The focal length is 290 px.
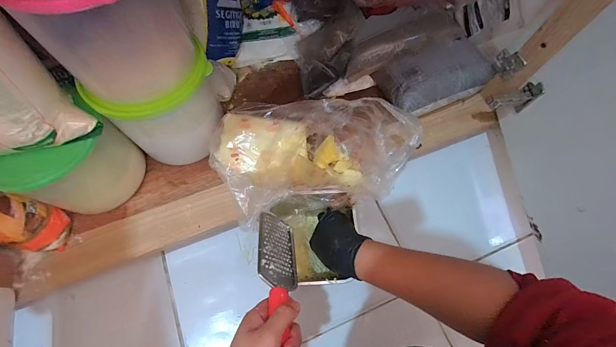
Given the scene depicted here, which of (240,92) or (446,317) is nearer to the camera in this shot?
(446,317)

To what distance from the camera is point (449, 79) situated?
21.04 inches

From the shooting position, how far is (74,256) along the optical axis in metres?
0.444

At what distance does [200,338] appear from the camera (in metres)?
0.475

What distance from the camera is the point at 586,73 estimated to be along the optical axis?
397 millimetres

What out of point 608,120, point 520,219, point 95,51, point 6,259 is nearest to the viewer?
point 95,51

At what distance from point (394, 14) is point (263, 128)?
0.335m

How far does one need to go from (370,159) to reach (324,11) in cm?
31.2

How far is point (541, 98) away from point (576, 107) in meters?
0.058

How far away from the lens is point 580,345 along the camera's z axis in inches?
8.81

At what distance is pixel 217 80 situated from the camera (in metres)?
0.473

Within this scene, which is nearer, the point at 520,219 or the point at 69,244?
the point at 69,244

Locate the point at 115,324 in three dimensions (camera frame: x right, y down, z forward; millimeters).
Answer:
(-307, 241, 461)

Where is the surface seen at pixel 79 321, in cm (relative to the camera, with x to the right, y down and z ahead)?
(-36.1, 23.2, 45.4)

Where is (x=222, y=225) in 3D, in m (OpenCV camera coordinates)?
(-0.142, 0.086, 0.478)

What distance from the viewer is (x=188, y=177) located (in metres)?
0.498

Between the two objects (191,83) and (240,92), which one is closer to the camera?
(191,83)

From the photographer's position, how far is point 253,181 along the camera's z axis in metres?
0.408

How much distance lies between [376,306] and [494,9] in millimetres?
559

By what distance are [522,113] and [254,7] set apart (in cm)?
53.4

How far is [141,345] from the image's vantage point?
458 millimetres

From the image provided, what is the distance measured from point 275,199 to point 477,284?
0.260m

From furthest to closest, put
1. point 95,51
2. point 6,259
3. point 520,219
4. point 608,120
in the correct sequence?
1. point 520,219
2. point 6,259
3. point 608,120
4. point 95,51
